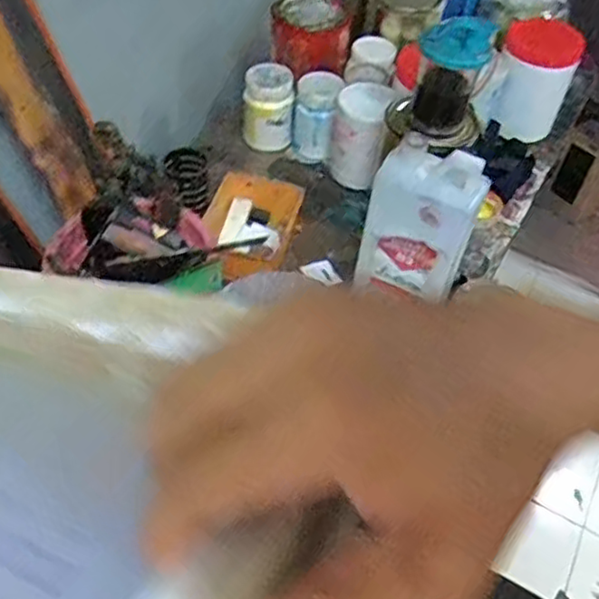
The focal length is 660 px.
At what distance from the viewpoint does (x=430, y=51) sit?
0.697 meters

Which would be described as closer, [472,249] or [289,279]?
[289,279]

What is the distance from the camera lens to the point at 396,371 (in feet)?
0.578

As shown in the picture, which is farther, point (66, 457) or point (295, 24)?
point (295, 24)

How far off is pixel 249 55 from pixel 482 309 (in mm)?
948

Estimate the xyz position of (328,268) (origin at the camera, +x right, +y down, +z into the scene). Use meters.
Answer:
(0.034, -0.036, 0.777)

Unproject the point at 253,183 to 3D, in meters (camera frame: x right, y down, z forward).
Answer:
(-0.056, -0.140, 0.802)

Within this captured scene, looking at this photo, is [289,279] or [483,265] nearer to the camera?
[289,279]

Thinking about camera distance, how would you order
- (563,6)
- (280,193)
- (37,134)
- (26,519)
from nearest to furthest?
(26,519)
(37,134)
(280,193)
(563,6)

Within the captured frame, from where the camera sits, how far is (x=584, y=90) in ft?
3.661

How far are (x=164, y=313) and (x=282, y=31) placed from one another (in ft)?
2.319

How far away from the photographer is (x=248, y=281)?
2.239ft

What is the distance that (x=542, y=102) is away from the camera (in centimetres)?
90.5

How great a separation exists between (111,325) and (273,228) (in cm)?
53.2

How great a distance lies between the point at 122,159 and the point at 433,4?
1.765 feet

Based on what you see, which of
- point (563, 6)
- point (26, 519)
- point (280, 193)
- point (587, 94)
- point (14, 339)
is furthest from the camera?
point (587, 94)

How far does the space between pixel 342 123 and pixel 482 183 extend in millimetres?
283

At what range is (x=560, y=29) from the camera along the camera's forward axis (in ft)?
2.884

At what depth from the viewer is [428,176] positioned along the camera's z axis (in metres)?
0.586

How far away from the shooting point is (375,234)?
0.651 meters

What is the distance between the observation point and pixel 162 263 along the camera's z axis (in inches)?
23.59

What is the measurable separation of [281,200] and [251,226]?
0.048m

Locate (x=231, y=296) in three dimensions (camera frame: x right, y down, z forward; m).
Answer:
(-0.068, -0.003, 0.668)
